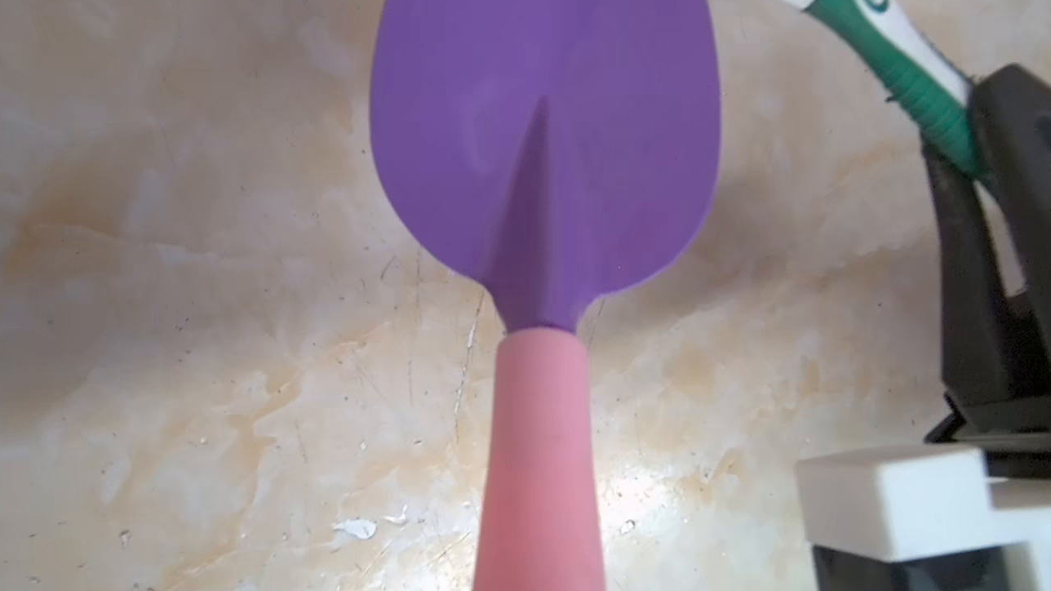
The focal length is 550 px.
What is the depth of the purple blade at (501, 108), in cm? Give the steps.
Physical size ≈ 7.3 cm
Opposite edges: (370, 108), (719, 108)
Size in pixels = 719 - 370 = 349 px
Distance = focal length · physical size / size in pixels = 550 · 7.3 / 349 = 11.5 cm
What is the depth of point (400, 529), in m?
0.240
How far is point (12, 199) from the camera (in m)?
0.194
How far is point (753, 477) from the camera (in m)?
0.292
